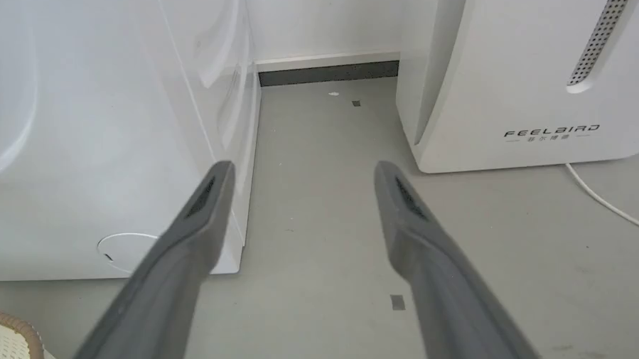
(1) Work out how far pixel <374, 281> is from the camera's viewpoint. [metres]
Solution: 0.522
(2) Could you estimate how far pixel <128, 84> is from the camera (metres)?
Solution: 0.261
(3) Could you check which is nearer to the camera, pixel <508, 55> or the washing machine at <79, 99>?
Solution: washing machine at <79, 99>
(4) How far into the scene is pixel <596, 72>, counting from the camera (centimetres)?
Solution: 47.5
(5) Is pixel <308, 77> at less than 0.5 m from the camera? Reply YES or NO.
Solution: NO
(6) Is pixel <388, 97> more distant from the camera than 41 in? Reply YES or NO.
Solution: NO
